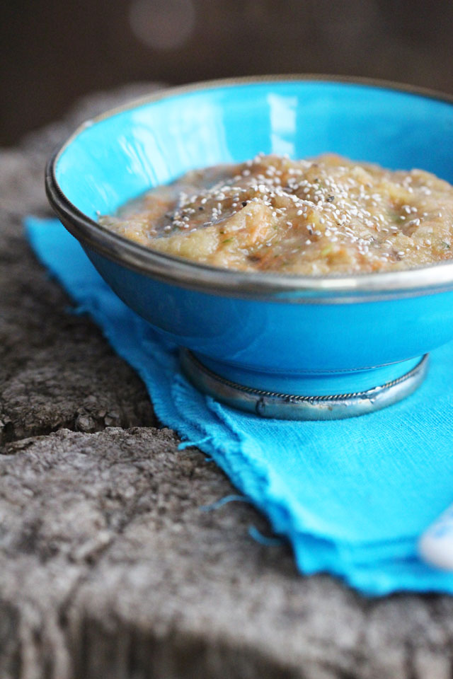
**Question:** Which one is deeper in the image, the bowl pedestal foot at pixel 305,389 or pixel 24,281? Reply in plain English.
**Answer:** Pixel 24,281 is further away.

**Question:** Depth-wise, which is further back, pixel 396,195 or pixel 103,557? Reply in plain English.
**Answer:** Pixel 396,195 is the more distant one.

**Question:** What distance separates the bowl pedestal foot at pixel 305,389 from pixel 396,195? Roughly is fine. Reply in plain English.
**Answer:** The distance is about 3 inches.

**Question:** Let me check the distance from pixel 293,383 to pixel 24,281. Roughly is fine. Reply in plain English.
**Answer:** I get 6 inches.

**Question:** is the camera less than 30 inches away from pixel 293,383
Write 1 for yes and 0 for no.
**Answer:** 1

